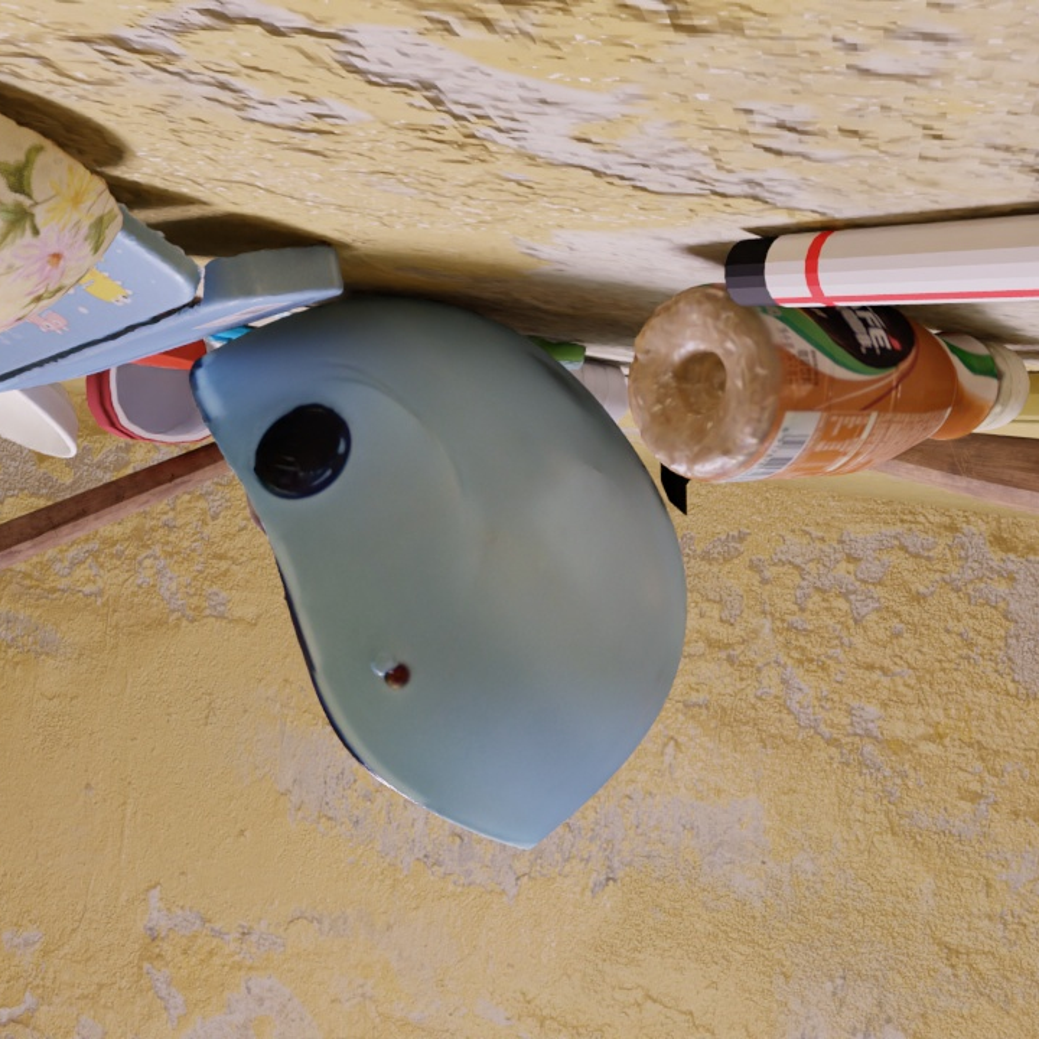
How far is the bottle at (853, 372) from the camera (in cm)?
43.6
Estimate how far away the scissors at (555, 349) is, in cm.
67.8
